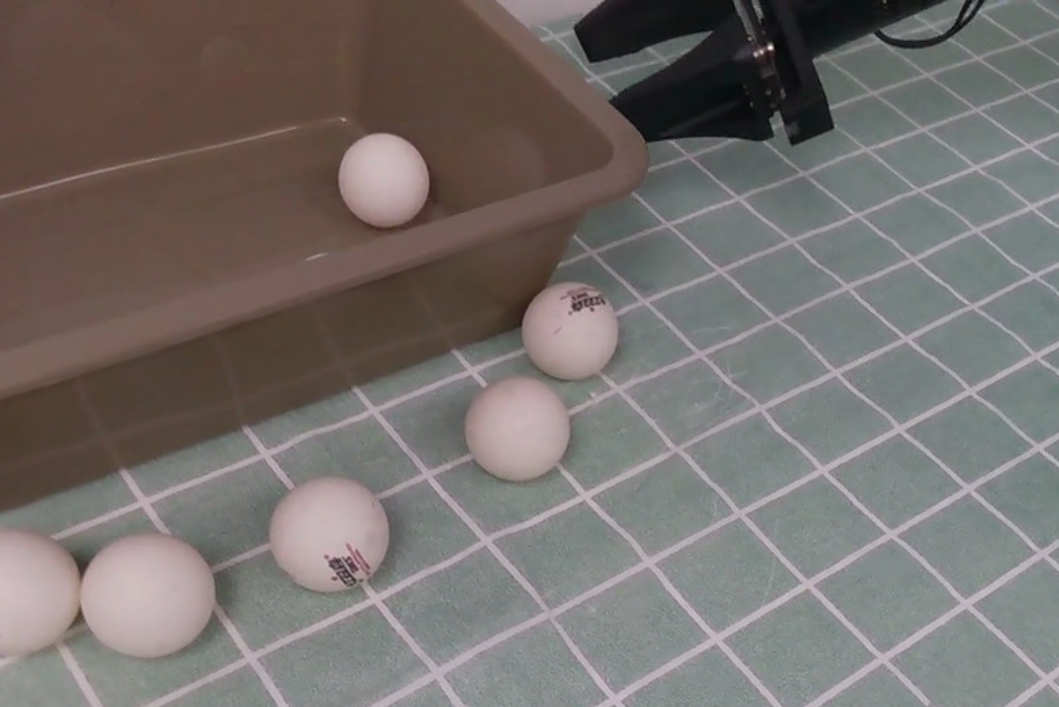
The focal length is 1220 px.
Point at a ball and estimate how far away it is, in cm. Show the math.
Pixel: (328, 517)
Edge pixels: (270, 535), (389, 535)
Size in pixels = 389 - 270 = 119 px
Physical size ~ 4.0 cm
Depth = focal length * physical size / size in pixels = 1220 * 4.0 / 119 = 41.0 cm
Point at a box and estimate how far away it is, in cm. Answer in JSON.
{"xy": [69, 276], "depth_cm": 52.1}
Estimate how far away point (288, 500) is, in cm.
42.3
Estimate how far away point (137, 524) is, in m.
0.440
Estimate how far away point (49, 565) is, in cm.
38.7
